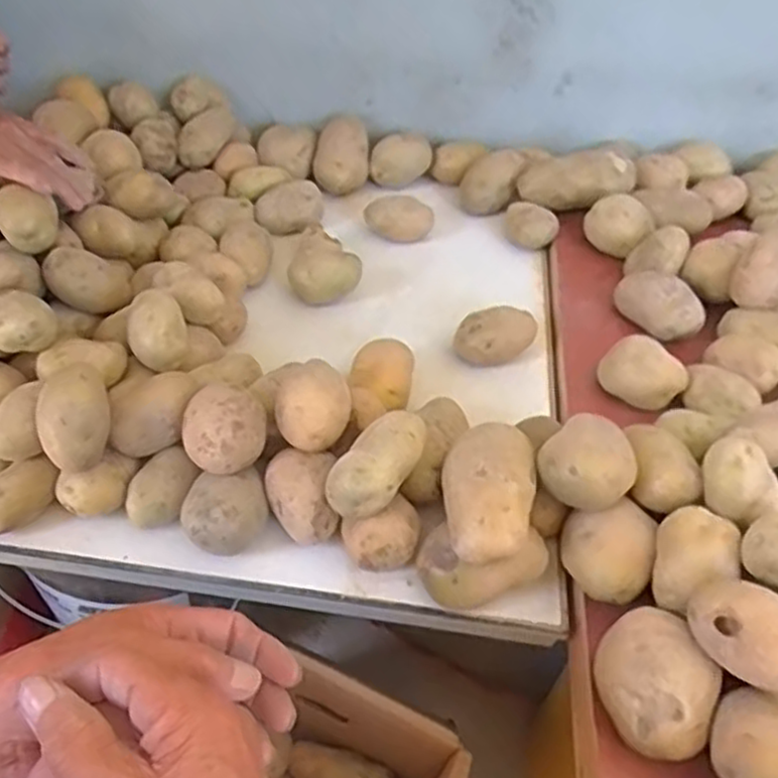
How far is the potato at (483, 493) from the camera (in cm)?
50.7
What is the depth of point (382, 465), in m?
0.506
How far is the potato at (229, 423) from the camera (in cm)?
54.0
